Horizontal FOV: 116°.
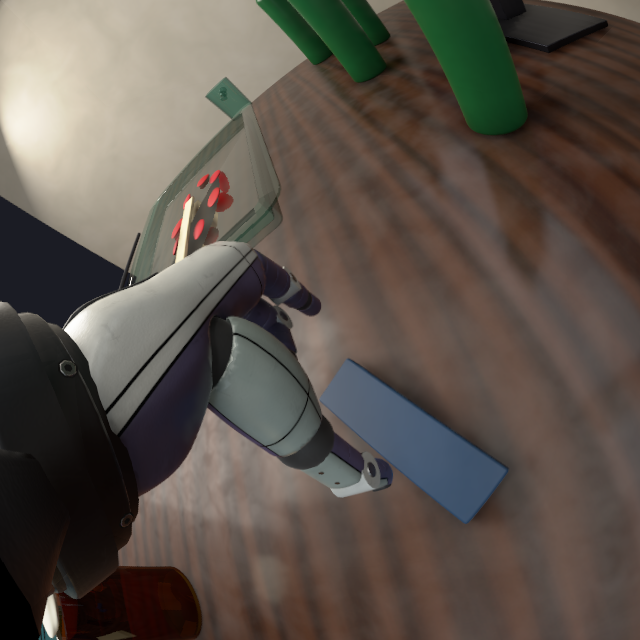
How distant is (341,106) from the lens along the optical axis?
47.2 cm

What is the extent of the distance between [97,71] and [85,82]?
0.333 ft

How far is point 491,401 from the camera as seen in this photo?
0.175 metres

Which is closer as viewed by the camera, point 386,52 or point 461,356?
point 461,356

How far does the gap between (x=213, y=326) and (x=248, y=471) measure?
23.7 cm

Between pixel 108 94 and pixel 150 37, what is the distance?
42.4 centimetres

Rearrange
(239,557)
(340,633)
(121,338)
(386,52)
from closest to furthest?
(121,338) → (340,633) → (239,557) → (386,52)

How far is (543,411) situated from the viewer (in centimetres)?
15.2

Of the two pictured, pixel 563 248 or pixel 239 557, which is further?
pixel 239 557

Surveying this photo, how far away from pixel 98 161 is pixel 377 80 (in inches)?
78.27

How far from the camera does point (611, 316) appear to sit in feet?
0.464

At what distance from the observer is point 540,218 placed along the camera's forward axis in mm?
196

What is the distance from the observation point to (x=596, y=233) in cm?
16.3

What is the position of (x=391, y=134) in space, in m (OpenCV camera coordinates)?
(0.092, -0.238, 0.350)

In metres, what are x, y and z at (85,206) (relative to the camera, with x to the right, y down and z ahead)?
(-1.673, -0.810, 1.716)

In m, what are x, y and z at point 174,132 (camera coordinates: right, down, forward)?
(-0.908, -1.170, 1.584)

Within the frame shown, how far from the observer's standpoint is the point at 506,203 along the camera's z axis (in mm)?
220

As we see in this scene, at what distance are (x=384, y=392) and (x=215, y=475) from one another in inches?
8.27

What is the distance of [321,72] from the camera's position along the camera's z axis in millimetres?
647

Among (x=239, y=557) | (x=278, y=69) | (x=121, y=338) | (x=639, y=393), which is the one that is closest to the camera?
(x=121, y=338)

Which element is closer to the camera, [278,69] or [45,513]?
[45,513]

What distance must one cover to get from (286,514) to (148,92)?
2.110 meters

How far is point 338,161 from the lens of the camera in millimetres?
391
